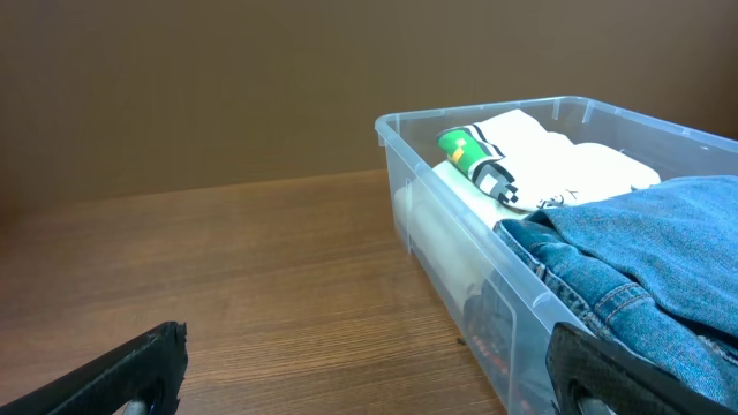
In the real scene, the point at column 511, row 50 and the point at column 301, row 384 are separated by 54 centimetres, point to point.
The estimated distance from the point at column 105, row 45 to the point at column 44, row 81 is 10 centimetres.
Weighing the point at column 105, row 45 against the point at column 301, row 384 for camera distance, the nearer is the point at column 301, row 384.
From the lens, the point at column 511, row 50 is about 57 centimetres away.
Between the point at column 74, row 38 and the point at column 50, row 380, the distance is 41 centimetres.
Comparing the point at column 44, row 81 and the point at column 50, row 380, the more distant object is the point at column 44, row 81.
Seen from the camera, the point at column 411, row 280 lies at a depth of 38 centimetres.
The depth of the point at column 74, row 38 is 47 centimetres.
